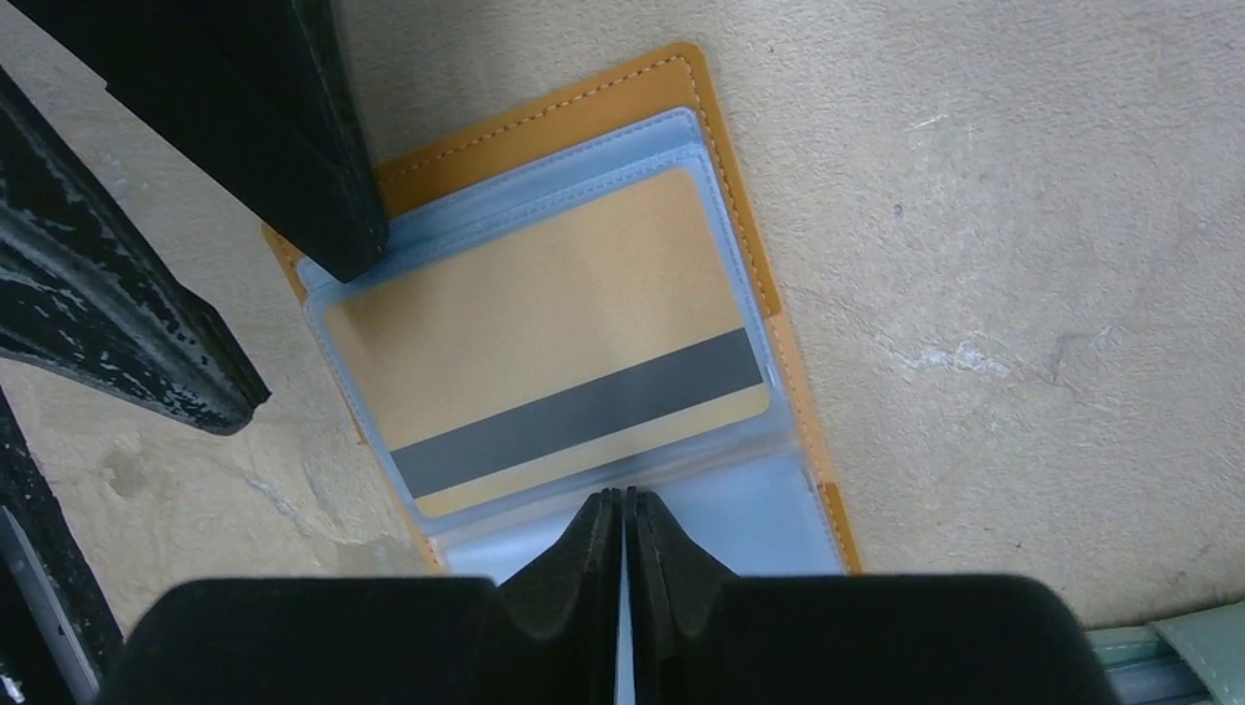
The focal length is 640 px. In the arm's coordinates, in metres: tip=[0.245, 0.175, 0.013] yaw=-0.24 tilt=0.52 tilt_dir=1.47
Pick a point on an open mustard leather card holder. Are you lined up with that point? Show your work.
Open mustard leather card holder: pixel (646, 81)
Spot straight below the gripper: (626, 497)
Error right in the image ≈ 0.004 m
Error up in the image ≈ 0.094 m
Image right, in the arm's axes = (cos(yaw), sin(yaw)) = (cos(-0.24), sin(-0.24)) = (0.971, -0.238)
Image up, in the arm's axes = (-sin(yaw), cos(yaw)) = (0.238, 0.971)
Move = error right * image right + error up * image up = 0.004 * (0.971, -0.238) + 0.094 * (0.238, 0.971) = (0.026, 0.090) m
New position = tip + move = (0.245, 0.175) + (0.026, 0.090) = (0.271, 0.265) m
Length of the move = sqrt(0.026^2 + 0.090^2) = 0.094 m
Lined up (within 0.02 m)? 0.094 >= 0.02, so no
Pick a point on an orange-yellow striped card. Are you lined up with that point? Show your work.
Orange-yellow striped card: pixel (543, 338)
Spot straight below the gripper: (626, 497)
Error right in the image ≈ -0.018 m
Error up in the image ≈ 0.041 m
Image right, in the arm's axes = (cos(yaw), sin(yaw)) = (cos(-0.24), sin(-0.24)) = (0.971, -0.238)
Image up, in the arm's axes = (-sin(yaw), cos(yaw)) = (0.238, 0.971)
Move = error right * image right + error up * image up = -0.018 * (0.971, -0.238) + 0.041 * (0.238, 0.971) = (-0.008, 0.044) m
New position = tip + move = (0.245, 0.175) + (-0.008, 0.044) = (0.237, 0.219) m
Length of the move = sqrt((-0.008)^2 + 0.044^2) = 0.045 m
Lined up (within 0.02 m)? 0.045 >= 0.02, so no
